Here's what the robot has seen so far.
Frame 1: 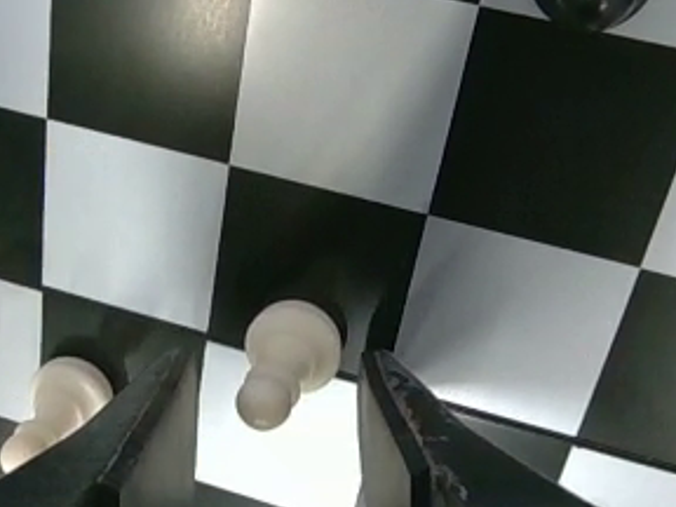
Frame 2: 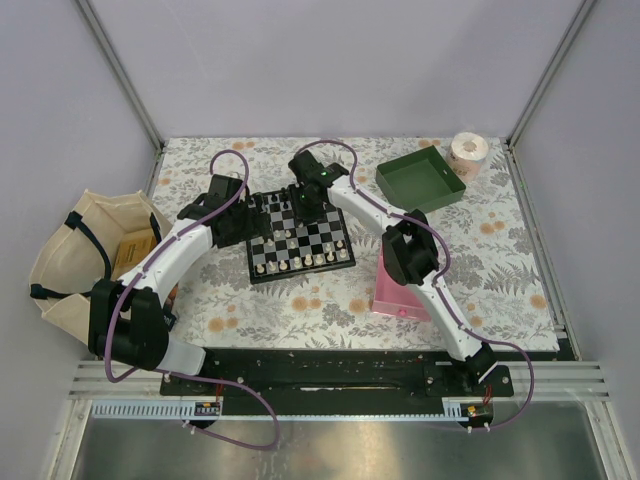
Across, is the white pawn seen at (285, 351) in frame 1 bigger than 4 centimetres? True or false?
false

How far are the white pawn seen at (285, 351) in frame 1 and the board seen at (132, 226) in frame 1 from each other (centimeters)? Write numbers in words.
three centimetres

